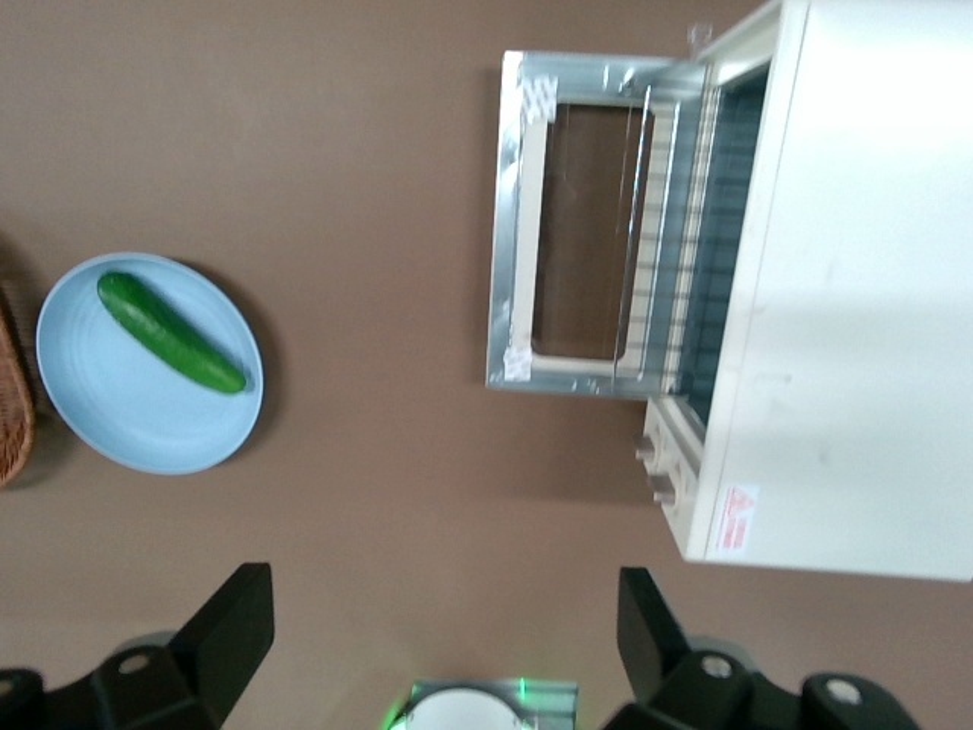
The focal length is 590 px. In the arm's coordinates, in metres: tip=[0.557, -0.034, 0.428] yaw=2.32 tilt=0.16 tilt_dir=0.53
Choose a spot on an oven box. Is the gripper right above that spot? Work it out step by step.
Oven box: pixel (852, 304)
Going straight down, the gripper lands at: (499, 299)
Gap right in the image ≈ 0.218 m
Gap up in the image ≈ 0.026 m
Image right, in the arm's axes = (cos(yaw), sin(yaw)) = (cos(2.32), sin(2.32)) = (-0.681, 0.732)
Image up, in the arm's axes = (-sin(yaw), cos(yaw)) = (-0.732, -0.681)
Move = gap right × image right + gap up × image up = 0.218 × (-0.681, 0.732) + 0.026 × (-0.732, -0.681) = (-0.167, 0.142) m
Target = tip + move = (0.557, -0.034) + (-0.167, 0.142) = (0.390, 0.108) m
Length of the move = √((-0.167)² + 0.142²) = 0.219 m
Lined up (within 0.02 m)? 0.219 ≥ 0.02, so no
